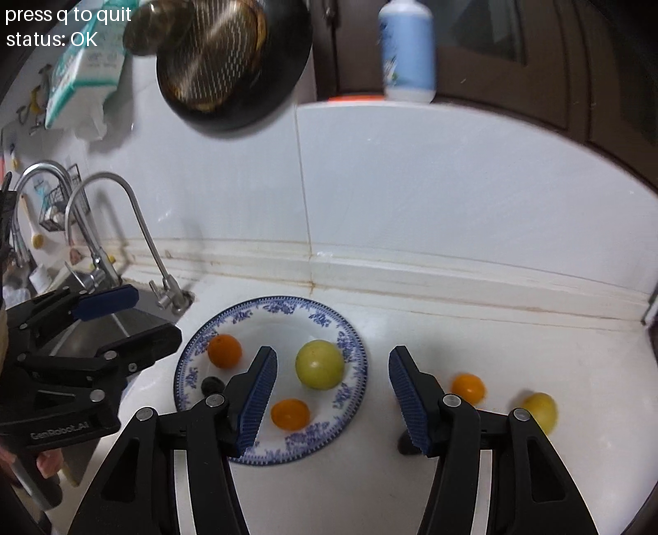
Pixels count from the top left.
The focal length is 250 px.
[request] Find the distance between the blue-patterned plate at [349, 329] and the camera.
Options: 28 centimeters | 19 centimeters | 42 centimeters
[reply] 28 centimeters
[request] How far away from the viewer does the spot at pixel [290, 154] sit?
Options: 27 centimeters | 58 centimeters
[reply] 27 centimeters
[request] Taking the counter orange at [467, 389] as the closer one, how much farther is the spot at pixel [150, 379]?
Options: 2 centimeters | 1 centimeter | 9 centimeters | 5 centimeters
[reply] 5 centimeters
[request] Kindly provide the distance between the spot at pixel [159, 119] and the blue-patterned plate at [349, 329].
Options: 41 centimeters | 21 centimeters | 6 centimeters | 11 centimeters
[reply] 41 centimeters
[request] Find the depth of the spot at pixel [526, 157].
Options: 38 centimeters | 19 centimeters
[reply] 19 centimeters
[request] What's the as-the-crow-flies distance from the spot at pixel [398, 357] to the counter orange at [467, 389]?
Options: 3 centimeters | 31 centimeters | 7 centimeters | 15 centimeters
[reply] 15 centimeters
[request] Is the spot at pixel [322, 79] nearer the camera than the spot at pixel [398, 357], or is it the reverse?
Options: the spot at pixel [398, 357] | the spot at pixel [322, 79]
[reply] the spot at pixel [398, 357]
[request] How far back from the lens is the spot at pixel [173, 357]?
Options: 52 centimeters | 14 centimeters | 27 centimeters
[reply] 27 centimeters
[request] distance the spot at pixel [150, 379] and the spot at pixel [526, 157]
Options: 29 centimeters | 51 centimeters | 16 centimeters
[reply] 51 centimeters
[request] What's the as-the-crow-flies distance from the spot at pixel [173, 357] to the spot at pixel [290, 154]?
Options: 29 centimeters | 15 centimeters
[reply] 29 centimeters
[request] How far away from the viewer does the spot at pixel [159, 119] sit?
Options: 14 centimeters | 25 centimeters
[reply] 25 centimeters
